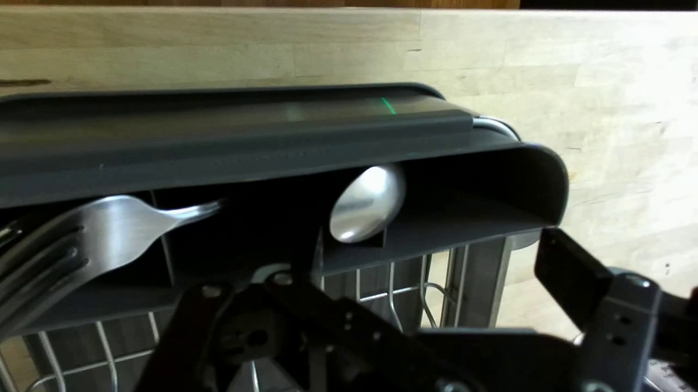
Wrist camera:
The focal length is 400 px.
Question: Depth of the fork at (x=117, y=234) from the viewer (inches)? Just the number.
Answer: 5.3

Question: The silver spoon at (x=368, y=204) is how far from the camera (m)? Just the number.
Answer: 0.170

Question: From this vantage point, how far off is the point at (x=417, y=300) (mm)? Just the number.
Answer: 362

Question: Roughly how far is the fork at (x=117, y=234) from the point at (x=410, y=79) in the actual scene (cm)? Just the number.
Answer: 24.9

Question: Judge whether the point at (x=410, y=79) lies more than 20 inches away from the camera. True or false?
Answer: false

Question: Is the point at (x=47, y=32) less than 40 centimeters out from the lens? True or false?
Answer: true

